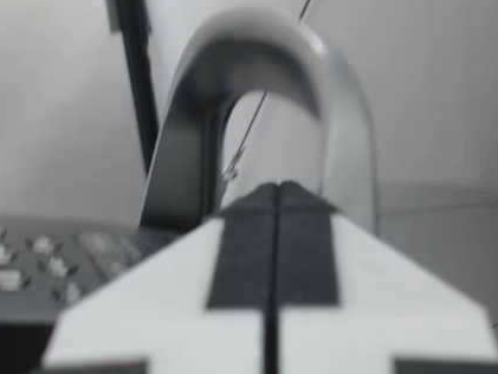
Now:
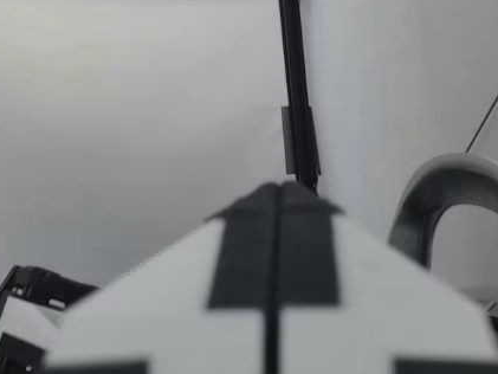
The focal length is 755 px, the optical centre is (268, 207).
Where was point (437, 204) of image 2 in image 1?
[221, 92]
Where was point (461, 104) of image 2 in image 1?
out of view
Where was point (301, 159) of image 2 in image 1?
[126, 14]
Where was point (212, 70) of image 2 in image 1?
out of view
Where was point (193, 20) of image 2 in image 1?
out of view
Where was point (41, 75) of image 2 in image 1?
out of view
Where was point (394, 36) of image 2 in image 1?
out of view
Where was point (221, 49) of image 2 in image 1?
out of view
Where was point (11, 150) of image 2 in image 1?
out of view
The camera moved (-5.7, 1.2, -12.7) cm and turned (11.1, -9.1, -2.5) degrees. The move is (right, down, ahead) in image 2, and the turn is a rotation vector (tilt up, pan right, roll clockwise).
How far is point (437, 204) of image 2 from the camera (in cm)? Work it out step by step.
In image 1: (221, 92)
Lens distortion: small
With the camera's turn undone = (221, 92) rotated by (-11.1, 9.1, 2.5) degrees = (343, 240)
Parallax in x = 343 - 437 = -94 px
Pixels from centre = 343 - 268 = 75 px
Depth = (focal length × move right - pixels from centre × move ahead) / parallax = (755 × (-5.7) - 75 × (-12.7)) / (-94) = (-4303.5 - (-952.5)) / (-94) = -3351 / (-94) = 35.6 cm
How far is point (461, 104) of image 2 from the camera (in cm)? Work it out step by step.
In image 1: out of view, so can't triangulate
Depth by eye ≈ 68.1 cm
